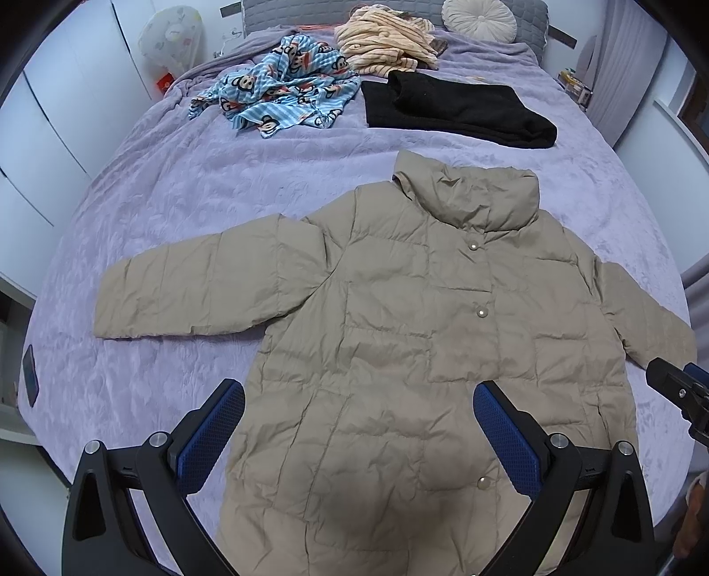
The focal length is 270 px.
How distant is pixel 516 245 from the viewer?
0.354 m

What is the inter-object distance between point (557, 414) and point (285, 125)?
69.6cm

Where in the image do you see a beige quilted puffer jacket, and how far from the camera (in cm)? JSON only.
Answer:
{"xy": [399, 319], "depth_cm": 31.3}

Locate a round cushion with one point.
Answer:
(479, 17)

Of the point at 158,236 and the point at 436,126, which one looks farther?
the point at 436,126

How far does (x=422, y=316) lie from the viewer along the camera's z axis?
31.5cm

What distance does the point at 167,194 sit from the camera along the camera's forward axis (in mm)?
445

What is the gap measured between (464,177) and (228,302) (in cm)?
37.4

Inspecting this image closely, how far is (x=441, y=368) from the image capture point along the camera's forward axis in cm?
28.6

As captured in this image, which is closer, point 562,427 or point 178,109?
point 562,427

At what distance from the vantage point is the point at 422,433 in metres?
0.248

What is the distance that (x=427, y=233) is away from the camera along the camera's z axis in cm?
35.9

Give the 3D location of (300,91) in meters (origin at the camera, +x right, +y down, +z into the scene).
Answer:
(-0.144, -0.539, 0.539)

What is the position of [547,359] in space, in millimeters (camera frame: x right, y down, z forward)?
(241, 73, 277)

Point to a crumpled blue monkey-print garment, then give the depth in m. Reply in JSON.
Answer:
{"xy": [278, 95], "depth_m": 0.521}

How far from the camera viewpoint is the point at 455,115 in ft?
1.578

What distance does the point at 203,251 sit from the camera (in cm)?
35.6

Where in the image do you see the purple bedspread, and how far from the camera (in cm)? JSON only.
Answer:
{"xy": [177, 186], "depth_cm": 45.2}

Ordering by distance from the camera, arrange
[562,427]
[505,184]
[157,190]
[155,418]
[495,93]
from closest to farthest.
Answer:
[562,427] → [155,418] → [505,184] → [157,190] → [495,93]

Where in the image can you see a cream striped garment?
(385, 40)

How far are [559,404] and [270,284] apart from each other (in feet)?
1.268

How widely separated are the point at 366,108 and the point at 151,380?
63.6 centimetres

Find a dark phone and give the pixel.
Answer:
(30, 375)
